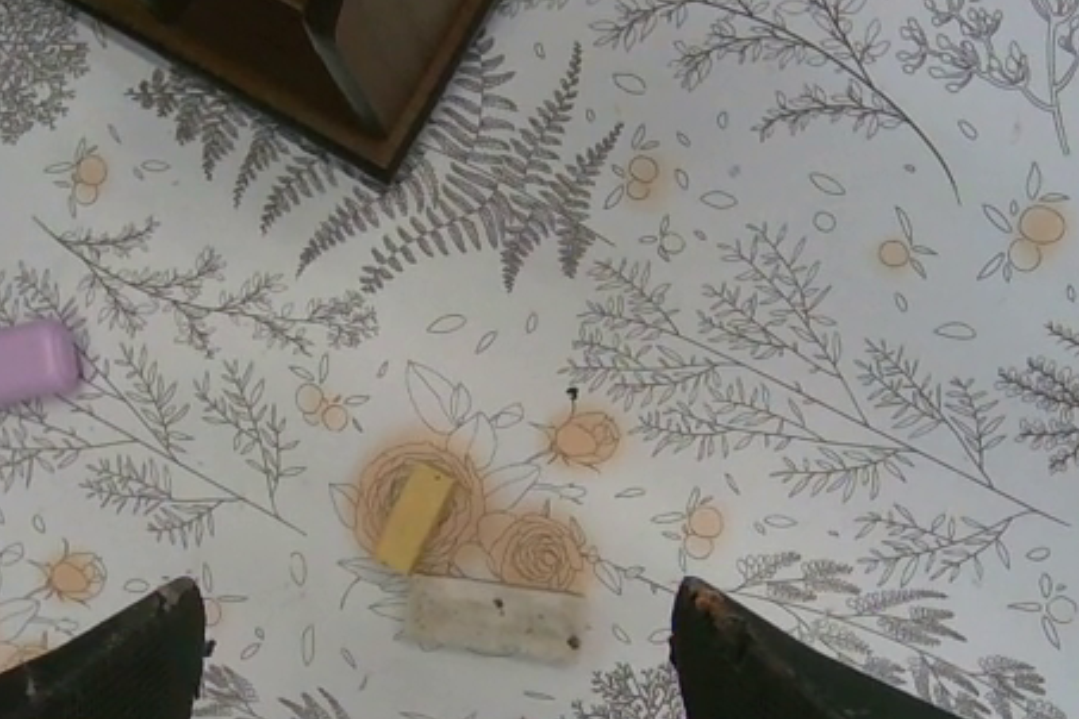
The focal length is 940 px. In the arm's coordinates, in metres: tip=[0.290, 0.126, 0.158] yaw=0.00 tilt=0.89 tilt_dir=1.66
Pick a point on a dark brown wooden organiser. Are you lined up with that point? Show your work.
Dark brown wooden organiser: pixel (339, 15)
Going straight down, the gripper lands at: (495, 547)
Error right in the picture: about -0.028 m
Error up in the picture: about 0.122 m
Picture right, in the arm's axes = (cos(yaw), sin(yaw)) = (cos(0.00), sin(0.00)) = (1.000, 0.000)
Picture up, in the arm's axes = (-sin(yaw), cos(yaw)) = (0.000, 1.000)
Move = error right * picture right + error up * picture up = -0.028 * (1.000, 0.000) + 0.122 * (0.000, 1.000) = (-0.028, 0.122) m
New position = tip + move = (0.290, 0.126) + (-0.028, 0.122) = (0.262, 0.248) m
Distance to move = sqrt((-0.028)^2 + 0.122^2) = 0.125 m
Lined up (within 0.02 m)? 0.125 >= 0.02, so no
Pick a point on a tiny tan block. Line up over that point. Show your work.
Tiny tan block: pixel (425, 494)
Going straight down, the gripper lands at: (495, 547)
Error right in the picture: about -0.019 m
Error up in the picture: about 0.016 m
Picture right, in the arm's axes = (cos(yaw), sin(yaw)) = (cos(0.00), sin(0.00)) = (1.000, 0.000)
Picture up, in the arm's axes = (-sin(yaw), cos(yaw)) = (0.000, 1.000)
Move = error right * picture right + error up * picture up = -0.019 * (1.000, 0.000) + 0.016 * (0.000, 1.000) = (-0.019, 0.016) m
New position = tip + move = (0.290, 0.126) + (-0.019, 0.016) = (0.271, 0.142) m
Distance to move = sqrt((-0.019)^2 + 0.016^2) = 0.025 m
Already lined up (within 0.02 m)? 0.025 >= 0.02, so no
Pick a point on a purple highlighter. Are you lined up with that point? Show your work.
Purple highlighter: pixel (1, 367)
Going straight down, the gripper lands at: (495, 547)
Error right in the picture: about -0.153 m
Error up in the picture: about 0.056 m
Picture right, in the arm's axes = (cos(yaw), sin(yaw)) = (cos(0.00), sin(0.00)) = (1.000, 0.000)
Picture up, in the arm's axes = (-sin(yaw), cos(yaw)) = (0.000, 1.000)
Move = error right * picture right + error up * picture up = -0.153 * (1.000, 0.000) + 0.056 * (0.000, 1.000) = (-0.153, 0.056) m
New position = tip + move = (0.290, 0.126) + (-0.153, 0.056) = (0.137, 0.182) m
Distance to move = sqrt((-0.153)^2 + 0.056^2) = 0.163 m
Lined up (within 0.02 m)? 0.163 >= 0.02, so no
